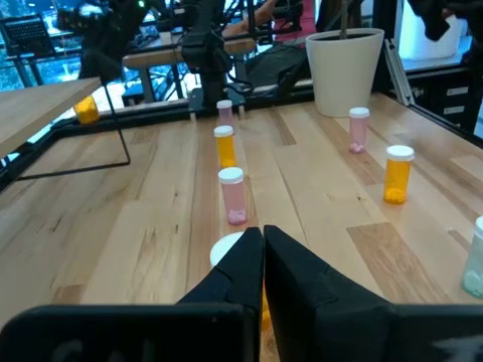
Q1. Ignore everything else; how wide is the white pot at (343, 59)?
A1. around 112 millimeters

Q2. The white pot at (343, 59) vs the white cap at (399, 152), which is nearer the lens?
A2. the white cap

